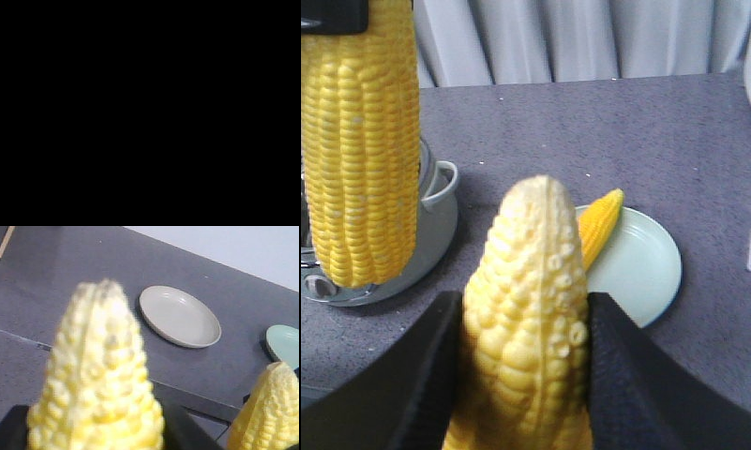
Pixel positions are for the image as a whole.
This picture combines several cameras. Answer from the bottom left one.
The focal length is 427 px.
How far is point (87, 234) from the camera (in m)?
1.142
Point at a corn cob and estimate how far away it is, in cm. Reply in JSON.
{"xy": [92, 351], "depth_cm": 9.2}
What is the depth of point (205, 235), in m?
1.252
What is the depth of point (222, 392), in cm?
85.9
